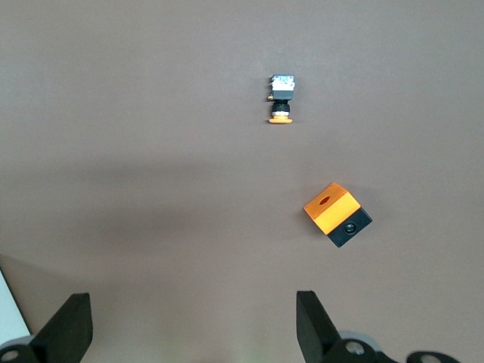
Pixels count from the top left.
In the gripper's forward direction, the gap from the tips to the block at 336,212 measures 38.2 centimetres.
Measured sideways from the fingers, the position of the block at 336,212 is 20.3 centimetres to the right.
